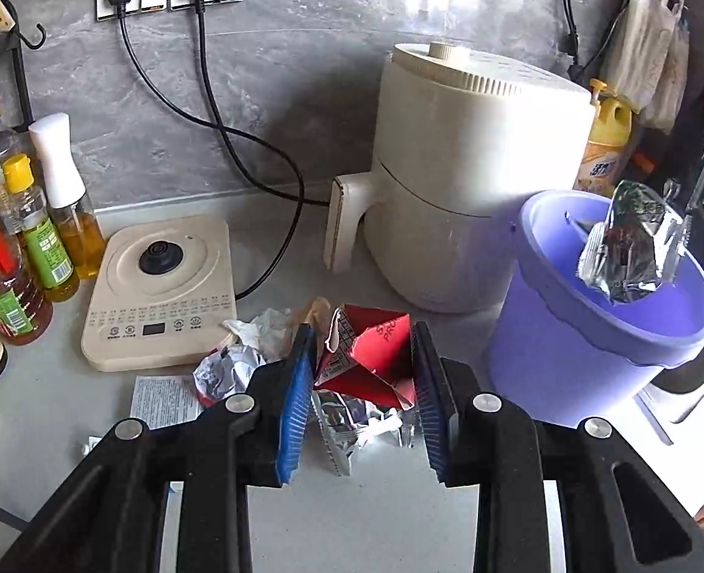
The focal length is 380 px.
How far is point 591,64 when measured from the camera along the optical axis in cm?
47.0

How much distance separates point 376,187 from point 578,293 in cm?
22.3

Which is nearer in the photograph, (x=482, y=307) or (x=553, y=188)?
(x=553, y=188)

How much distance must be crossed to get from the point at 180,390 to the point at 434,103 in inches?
12.69

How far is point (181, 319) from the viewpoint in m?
0.343

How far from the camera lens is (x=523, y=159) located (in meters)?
0.279

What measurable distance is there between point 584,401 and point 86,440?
426 millimetres

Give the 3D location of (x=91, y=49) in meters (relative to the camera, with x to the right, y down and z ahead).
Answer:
(-0.306, -0.259, 0.287)

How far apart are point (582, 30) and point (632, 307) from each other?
1.540ft

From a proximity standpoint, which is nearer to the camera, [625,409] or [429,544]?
[429,544]

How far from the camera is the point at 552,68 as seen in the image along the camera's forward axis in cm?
47.0

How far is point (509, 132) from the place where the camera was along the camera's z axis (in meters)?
0.260

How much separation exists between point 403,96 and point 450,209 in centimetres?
11.2

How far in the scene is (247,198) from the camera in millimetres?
480

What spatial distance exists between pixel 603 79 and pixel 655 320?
1.499 ft

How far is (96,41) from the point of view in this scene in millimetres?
283

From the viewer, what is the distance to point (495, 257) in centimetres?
34.5

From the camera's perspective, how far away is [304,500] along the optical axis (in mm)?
258

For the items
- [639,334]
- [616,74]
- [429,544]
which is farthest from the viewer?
[616,74]

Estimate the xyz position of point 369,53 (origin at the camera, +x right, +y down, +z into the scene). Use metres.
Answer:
(0.020, -0.287, 0.400)

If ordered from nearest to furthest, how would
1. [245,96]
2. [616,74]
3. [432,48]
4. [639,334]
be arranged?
1. [639,334]
2. [432,48]
3. [245,96]
4. [616,74]

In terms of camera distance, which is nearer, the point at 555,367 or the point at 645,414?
the point at 555,367

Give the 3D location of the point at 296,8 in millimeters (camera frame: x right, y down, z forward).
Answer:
(-66, -312, 338)
